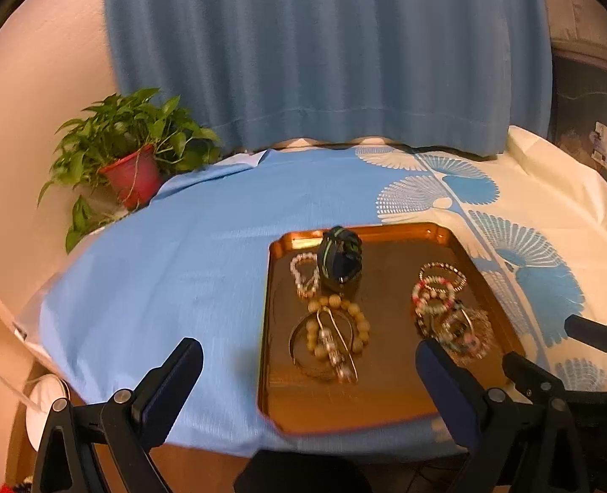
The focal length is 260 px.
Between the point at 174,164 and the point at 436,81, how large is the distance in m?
0.686

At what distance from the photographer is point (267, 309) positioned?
0.860 feet

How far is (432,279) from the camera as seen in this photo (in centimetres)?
27.0

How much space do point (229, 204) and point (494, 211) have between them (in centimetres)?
49.7

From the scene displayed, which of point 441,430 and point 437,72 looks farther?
point 437,72

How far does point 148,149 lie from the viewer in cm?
48.1

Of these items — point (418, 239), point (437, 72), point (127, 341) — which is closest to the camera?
point (127, 341)

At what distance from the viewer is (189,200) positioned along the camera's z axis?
1.653ft

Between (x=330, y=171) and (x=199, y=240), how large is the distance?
0.312m

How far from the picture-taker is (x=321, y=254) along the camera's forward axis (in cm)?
26.4

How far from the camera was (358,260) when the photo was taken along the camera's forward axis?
0.272 meters

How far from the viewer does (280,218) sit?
416 millimetres

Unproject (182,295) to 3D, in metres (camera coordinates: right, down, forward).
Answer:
(-0.155, 0.060, 0.302)

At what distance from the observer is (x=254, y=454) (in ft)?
0.536

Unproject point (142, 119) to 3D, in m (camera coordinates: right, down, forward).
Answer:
(-0.354, -0.288, 0.447)

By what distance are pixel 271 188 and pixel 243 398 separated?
0.403 metres

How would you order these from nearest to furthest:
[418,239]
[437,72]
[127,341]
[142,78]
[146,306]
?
[127,341], [146,306], [418,239], [437,72], [142,78]

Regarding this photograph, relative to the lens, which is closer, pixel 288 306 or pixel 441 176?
pixel 288 306

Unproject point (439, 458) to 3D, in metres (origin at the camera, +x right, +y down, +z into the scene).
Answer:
(0.111, 0.170, 0.136)

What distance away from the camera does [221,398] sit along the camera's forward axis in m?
0.194

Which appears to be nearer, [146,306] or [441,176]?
[146,306]

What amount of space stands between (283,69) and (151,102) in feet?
1.188

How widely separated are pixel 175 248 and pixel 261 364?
265 mm
